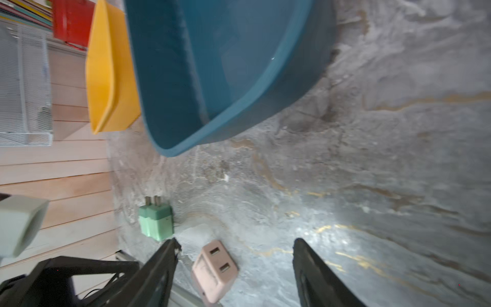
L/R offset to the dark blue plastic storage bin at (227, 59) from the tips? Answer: Left 1.1 centimetres.
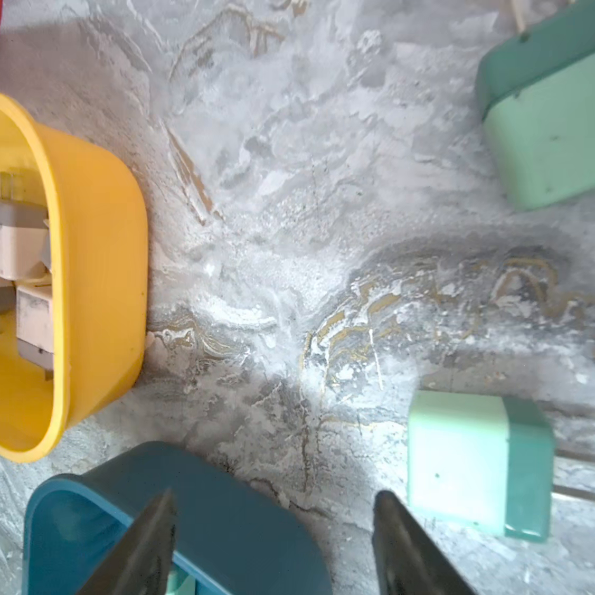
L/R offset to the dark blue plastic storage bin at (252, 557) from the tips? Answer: Left 1.2 centimetres.
